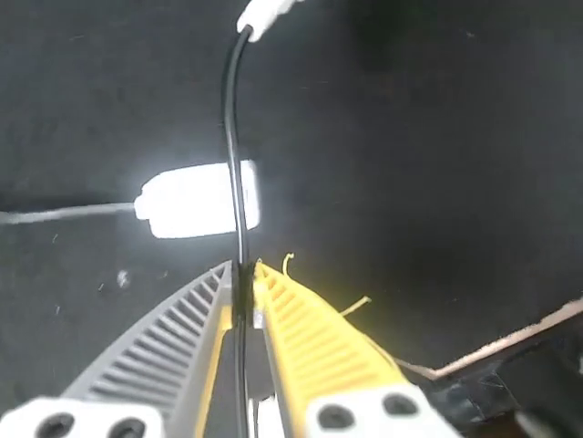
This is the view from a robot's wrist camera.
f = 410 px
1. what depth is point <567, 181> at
The distance between the lens and point <567, 181> is 8.1in.
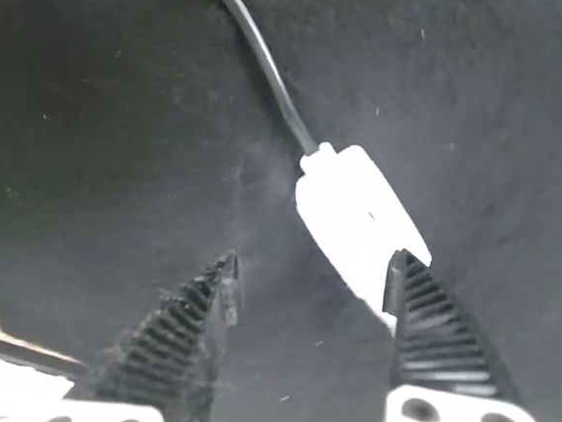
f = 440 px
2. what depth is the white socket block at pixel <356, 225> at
The distance between the lens and the white socket block at pixel <356, 225> is 6.4in.
